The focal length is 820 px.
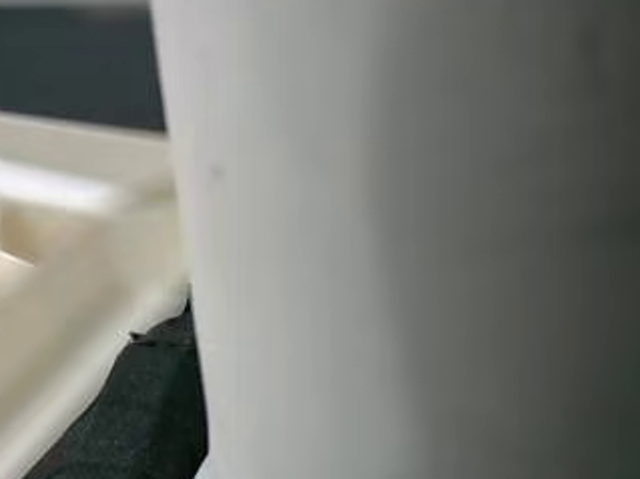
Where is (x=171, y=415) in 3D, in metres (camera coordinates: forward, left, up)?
(0.073, 0.013, -0.016)

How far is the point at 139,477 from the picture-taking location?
67mm

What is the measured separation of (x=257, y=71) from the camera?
0.183 ft

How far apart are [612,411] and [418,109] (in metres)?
0.025

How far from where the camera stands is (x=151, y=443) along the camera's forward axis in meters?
0.069

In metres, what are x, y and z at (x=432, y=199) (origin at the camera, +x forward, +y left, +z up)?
(0.051, -0.007, 0.003)

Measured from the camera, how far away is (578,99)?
47 mm

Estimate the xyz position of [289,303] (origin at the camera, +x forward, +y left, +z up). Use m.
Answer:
(0.059, 0.002, -0.005)

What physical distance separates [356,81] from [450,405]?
23 millimetres

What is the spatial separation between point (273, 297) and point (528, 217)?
0.78 inches

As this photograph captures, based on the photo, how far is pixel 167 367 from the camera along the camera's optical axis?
0.252 ft

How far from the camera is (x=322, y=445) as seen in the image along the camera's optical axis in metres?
0.060

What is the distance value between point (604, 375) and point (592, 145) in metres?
0.016

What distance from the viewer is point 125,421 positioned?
0.235ft

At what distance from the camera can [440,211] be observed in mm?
51

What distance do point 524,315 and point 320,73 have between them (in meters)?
0.020

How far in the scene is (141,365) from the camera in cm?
7.8

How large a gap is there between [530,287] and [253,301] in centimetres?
2.1
